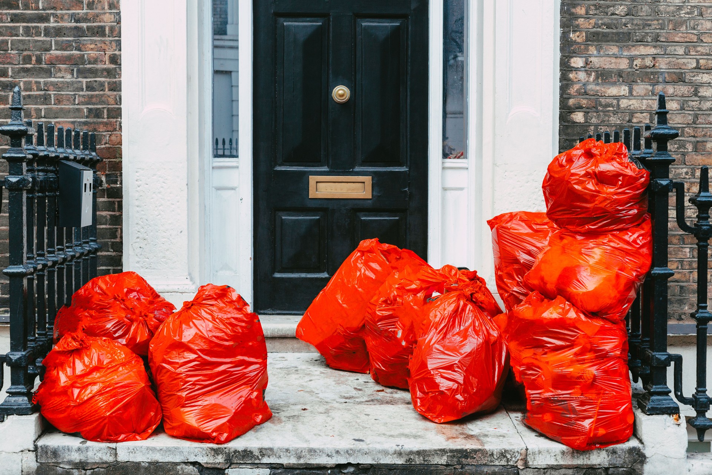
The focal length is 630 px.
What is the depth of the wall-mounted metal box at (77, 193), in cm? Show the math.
Opposite edges: (73, 161), (73, 226)
Physical size ≈ 33.8 cm
Size in pixels = 226 - 161 = 65 px
Distance from the camera = focal length × physical size / size in pixels = 630 × 33.8 / 65 = 327.6 cm
